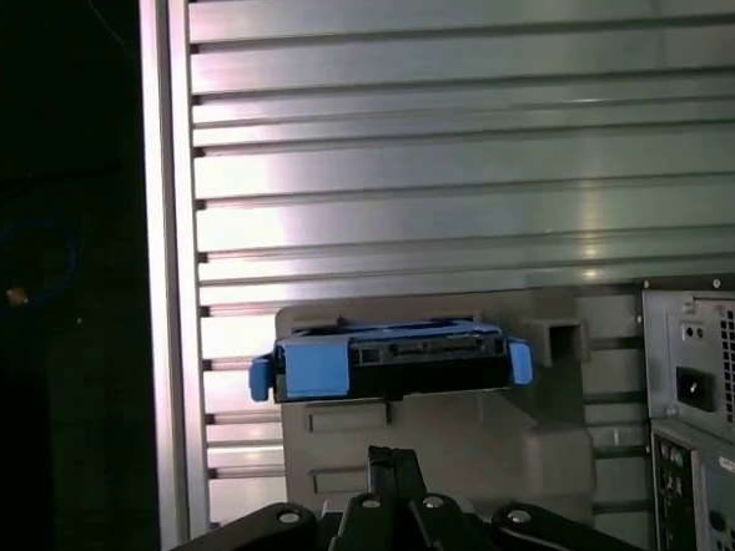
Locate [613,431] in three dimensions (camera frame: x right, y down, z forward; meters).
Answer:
(0.180, 0.115, 0.360)

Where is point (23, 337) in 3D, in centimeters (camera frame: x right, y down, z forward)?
(-81.9, 14.7, 115.5)

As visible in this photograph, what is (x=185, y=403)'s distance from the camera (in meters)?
0.361

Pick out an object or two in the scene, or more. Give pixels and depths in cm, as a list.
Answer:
- holder block [464, 449]: 35.3 cm
- disk [388, 363]: 20.8 cm

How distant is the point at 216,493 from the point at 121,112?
108.8cm

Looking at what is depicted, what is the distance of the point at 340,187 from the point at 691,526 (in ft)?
1.051

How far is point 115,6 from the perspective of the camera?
3.864ft

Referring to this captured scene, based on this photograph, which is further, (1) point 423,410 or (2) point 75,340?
(2) point 75,340

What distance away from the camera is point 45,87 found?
1171 mm

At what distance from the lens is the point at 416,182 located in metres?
0.365

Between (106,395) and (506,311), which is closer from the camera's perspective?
(506,311)

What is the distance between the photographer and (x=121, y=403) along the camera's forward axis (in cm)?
114.7

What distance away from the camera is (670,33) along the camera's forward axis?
0.368 meters

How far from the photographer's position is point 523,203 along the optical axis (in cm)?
36.5

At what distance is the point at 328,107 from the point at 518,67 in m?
0.145

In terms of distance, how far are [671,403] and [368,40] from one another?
341mm

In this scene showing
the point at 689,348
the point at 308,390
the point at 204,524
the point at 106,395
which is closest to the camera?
the point at 308,390

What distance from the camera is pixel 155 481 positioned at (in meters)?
1.141
